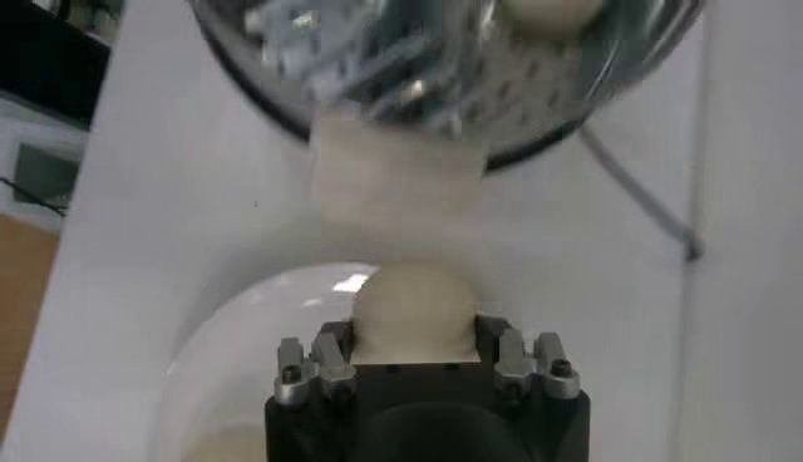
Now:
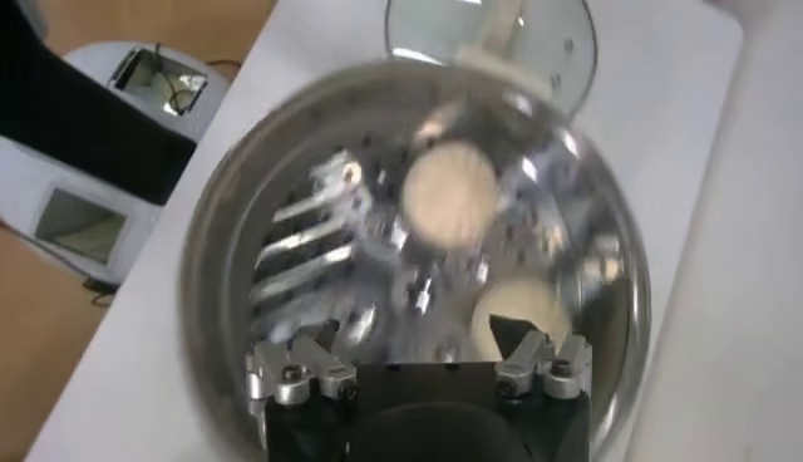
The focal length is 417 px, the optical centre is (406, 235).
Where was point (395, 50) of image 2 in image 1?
out of view
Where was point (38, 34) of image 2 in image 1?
out of view
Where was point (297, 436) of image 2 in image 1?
on the gripper
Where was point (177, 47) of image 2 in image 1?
out of view
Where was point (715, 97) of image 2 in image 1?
out of view
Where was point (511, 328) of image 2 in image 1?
on the gripper
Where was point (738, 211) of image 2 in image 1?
out of view
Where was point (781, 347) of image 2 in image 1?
out of view
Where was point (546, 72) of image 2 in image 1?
out of view
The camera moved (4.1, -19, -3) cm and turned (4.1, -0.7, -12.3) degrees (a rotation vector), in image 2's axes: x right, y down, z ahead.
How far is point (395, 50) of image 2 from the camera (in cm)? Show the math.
In image 1: out of view, so can't triangulate
Depth ≈ 51.7 cm
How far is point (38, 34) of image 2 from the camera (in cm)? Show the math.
In image 1: out of view, so can't triangulate
Depth ≈ 66.5 cm
